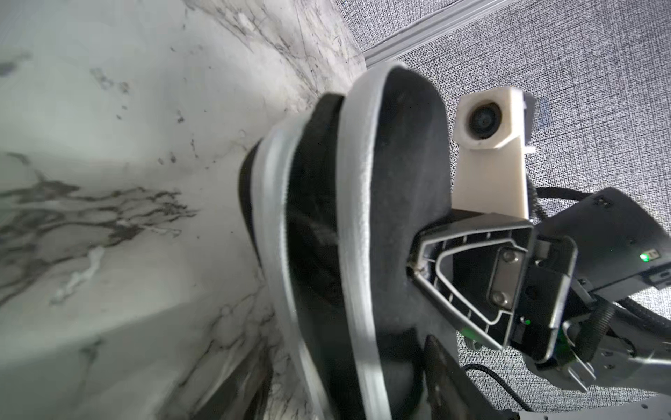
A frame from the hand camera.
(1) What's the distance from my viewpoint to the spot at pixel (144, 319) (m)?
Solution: Around 0.075 m.
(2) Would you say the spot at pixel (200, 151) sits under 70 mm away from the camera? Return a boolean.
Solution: false
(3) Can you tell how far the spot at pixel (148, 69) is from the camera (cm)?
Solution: The depth is 9.2 cm.
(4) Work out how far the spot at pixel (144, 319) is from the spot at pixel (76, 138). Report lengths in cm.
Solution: approx 5.5 cm
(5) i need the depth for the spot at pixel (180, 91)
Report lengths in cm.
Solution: Maybe 10.2 cm.
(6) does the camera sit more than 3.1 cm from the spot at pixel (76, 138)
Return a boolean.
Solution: true
